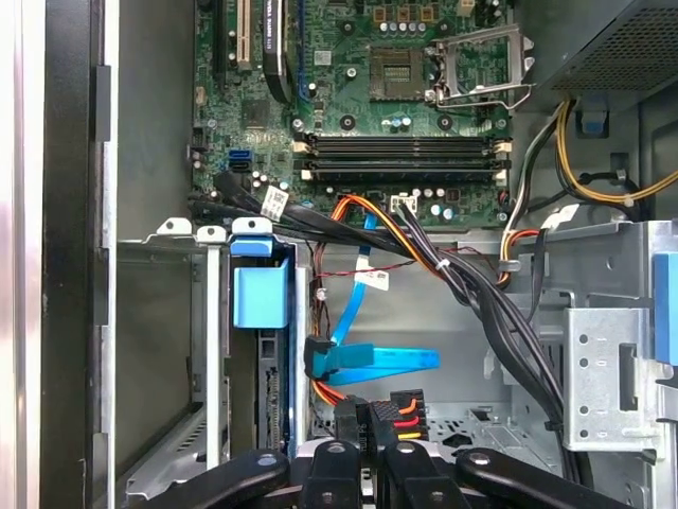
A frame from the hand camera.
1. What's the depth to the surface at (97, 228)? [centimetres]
approx. 17.1cm
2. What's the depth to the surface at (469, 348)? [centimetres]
approx. 33.6cm
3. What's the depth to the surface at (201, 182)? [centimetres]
approx. 32.3cm
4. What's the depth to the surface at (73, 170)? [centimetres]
approx. 16.7cm
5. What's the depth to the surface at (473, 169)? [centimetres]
approx. 31.4cm
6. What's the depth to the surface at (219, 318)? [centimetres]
approx. 18.7cm
